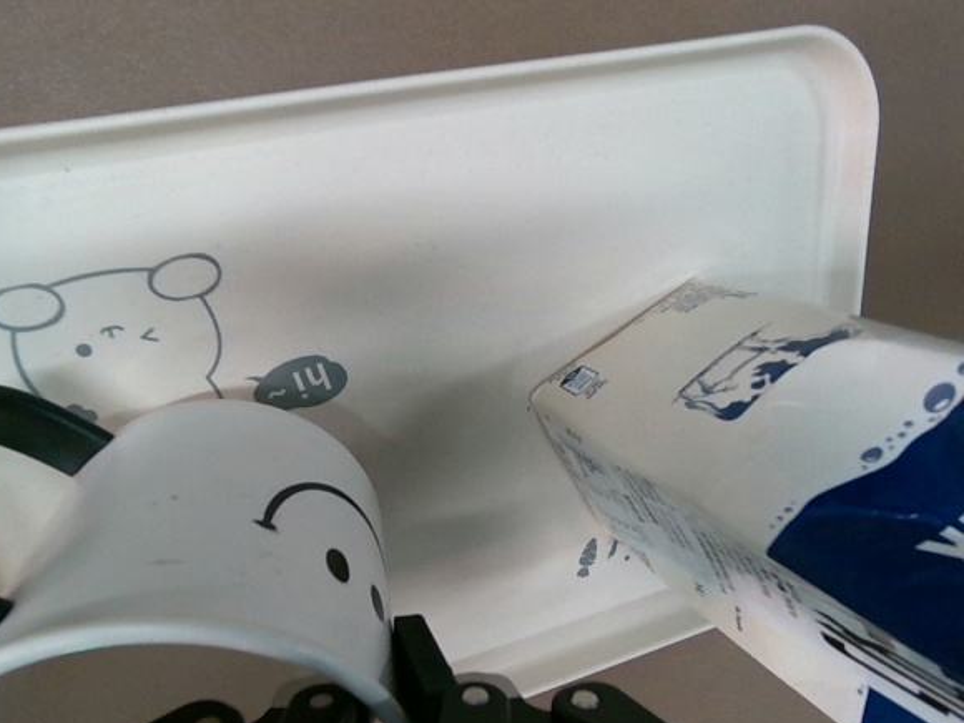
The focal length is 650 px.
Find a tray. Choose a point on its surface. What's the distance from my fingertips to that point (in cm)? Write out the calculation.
Where the fingertips would meet: at (397, 649), depth ≈ 16.4 cm
Tray: at (374, 258), depth ≈ 19.0 cm
Ahead = object depth - fingertip depth = 19.0 - 16.4 = 2.6 cm
Right of the fingertips ≈ -0.8 cm
Down from the fingertips ≈ -10.6 cm
Total distance = √(ahead² + right² + down²) = √(2.6² + (-0.8)² + (-10.6)²) = 10.9 cm
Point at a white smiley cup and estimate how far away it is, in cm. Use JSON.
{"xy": [208, 565], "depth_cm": 12.2}
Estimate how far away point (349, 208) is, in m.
0.184
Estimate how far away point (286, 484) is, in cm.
15.3
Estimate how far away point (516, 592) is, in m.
0.246
